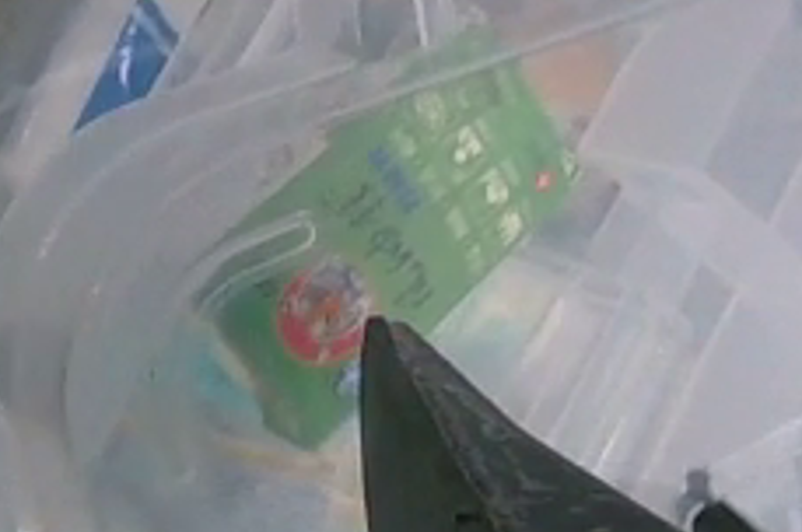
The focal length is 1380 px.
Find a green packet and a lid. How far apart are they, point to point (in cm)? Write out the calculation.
Green packet: pixel (425, 187), depth ≈ 18.5 cm
Lid: pixel (590, 134), depth ≈ 20.0 cm
Difference across the image ≈ 2.7 cm
Depth difference = 20.0 − 18.5 = 1.5 cm
Total distance = √(difference across the image² + depth difference²) = √(2.7² + 1.5²) = 3.1 cm
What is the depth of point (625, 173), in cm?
20.4
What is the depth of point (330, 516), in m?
0.185
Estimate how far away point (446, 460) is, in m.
0.100
